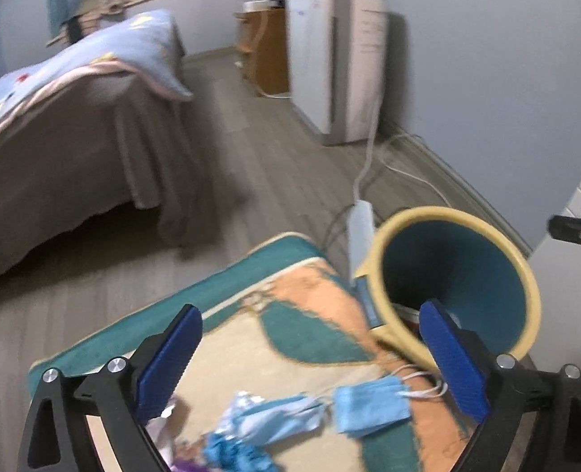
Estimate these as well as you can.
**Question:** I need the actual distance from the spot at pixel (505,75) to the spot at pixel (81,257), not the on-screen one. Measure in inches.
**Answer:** 50.8 inches

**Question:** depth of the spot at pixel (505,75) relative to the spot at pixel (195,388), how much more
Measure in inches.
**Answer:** 6.4 inches

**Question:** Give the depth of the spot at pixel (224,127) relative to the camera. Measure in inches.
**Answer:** 45.5 inches

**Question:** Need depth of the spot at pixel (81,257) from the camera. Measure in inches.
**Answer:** 27.3 inches

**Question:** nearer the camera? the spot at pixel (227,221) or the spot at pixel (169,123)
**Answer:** The spot at pixel (169,123)

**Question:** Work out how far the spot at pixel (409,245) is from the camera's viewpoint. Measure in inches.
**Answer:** 15.4 inches

